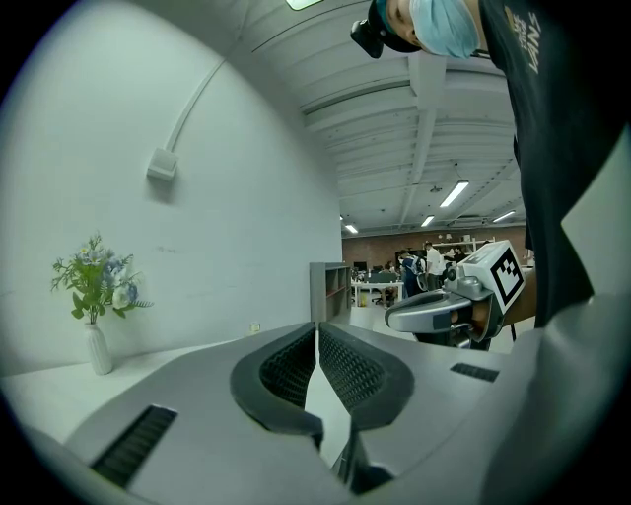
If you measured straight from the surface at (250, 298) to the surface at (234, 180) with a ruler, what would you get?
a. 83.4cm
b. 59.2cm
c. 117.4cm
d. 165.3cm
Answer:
b.
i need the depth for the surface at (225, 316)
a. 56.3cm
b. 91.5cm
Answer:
a.
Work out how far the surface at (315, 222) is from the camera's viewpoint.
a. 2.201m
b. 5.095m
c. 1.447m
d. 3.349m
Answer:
c.
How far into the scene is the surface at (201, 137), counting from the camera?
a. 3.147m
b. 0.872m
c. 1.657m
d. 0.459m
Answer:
d.
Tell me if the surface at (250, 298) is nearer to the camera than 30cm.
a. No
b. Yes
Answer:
a.
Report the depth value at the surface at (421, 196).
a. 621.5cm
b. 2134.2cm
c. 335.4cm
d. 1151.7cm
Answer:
c.
